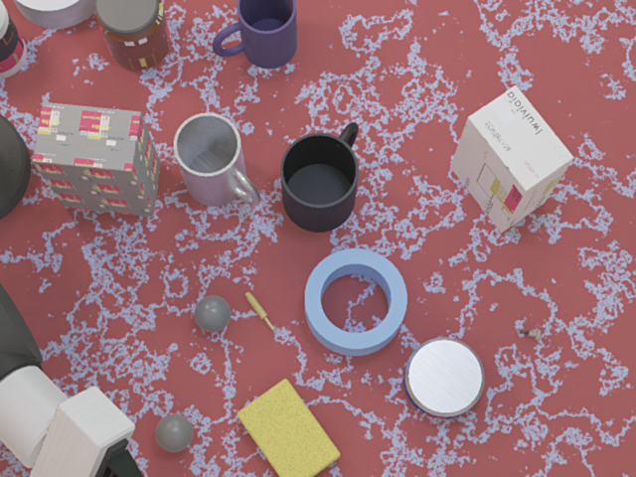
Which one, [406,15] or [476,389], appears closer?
[476,389]

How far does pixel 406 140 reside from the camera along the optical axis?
4.456ft

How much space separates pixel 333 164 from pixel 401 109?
10.8cm

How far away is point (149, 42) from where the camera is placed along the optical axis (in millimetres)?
1314

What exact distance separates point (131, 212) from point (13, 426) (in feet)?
1.01

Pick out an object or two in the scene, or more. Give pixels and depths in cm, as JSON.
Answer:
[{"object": "plug", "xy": [258, 309], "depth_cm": 129.9}, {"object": "mug", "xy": [262, 43], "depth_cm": 131.0}]

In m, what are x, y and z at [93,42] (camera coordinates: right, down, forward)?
(-0.264, -0.231, 1.388)

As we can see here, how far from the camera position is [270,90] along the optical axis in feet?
4.50

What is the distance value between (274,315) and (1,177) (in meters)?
0.34

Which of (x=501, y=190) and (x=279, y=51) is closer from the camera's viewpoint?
(x=501, y=190)

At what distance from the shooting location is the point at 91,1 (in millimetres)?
1376

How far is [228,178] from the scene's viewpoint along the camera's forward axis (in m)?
1.26

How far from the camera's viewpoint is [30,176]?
1.34 m

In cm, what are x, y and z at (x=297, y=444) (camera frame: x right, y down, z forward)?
(-2.1, 21.7, 124.3)

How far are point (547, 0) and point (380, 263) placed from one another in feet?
1.30

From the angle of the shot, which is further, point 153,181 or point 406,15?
point 406,15

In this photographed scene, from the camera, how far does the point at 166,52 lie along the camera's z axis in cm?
137.3

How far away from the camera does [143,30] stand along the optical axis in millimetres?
1288
